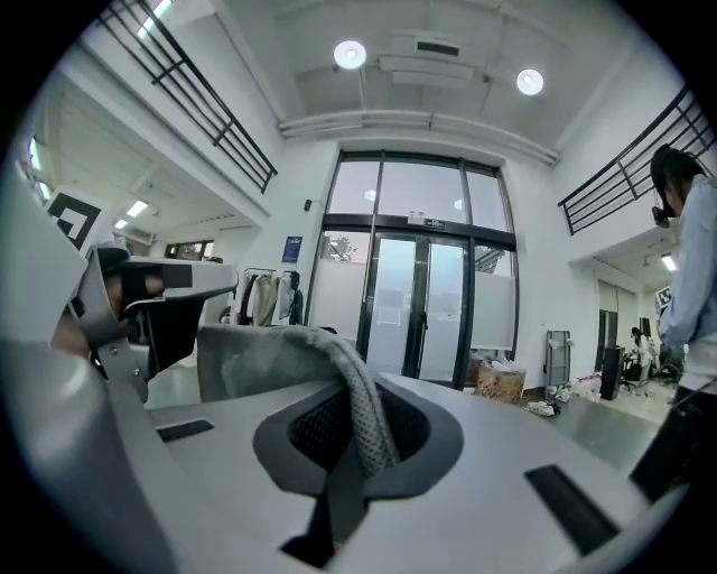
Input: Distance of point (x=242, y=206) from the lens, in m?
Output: That's 2.085 m.
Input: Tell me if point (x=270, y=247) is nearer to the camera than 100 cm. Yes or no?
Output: No.
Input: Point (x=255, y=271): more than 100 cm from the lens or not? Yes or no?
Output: Yes.
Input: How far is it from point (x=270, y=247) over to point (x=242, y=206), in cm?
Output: I get 76.6 cm.
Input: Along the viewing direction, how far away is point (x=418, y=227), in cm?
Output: Maybe 254.0 cm.
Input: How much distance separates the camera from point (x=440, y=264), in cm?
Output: That's 245.8 cm.
